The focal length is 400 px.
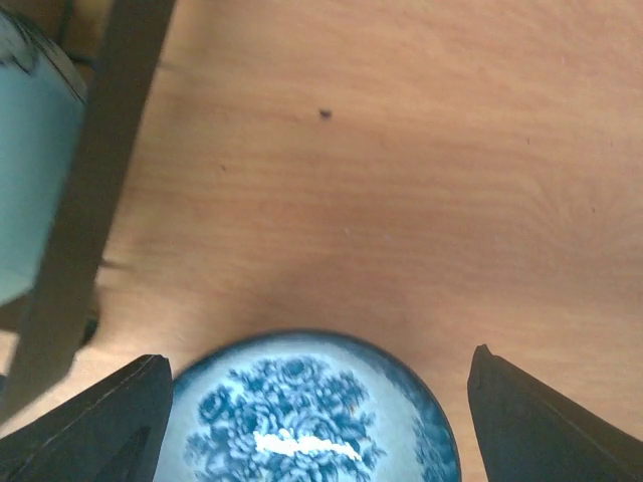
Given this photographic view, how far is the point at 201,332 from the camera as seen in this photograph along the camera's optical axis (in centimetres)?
17.9

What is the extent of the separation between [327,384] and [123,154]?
0.122m

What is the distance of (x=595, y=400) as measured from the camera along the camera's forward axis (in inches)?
8.22

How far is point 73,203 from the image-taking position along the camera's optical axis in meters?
0.114

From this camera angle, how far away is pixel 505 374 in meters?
0.087

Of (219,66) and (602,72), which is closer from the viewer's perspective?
(219,66)

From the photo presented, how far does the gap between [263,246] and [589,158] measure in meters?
0.178

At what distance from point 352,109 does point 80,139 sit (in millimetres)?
120

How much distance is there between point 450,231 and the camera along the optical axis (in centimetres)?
19.7

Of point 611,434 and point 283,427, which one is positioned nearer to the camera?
point 611,434

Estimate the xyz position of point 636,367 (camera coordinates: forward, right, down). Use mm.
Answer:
(213, 173, 70)

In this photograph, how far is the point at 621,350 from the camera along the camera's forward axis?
8.32 inches

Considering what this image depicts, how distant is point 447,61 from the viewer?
0.197 metres

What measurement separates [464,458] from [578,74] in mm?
209

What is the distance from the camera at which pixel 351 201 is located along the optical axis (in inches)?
7.46

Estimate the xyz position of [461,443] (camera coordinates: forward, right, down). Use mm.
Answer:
(197, 72, 103)

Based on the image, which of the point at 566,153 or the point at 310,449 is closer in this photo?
the point at 310,449
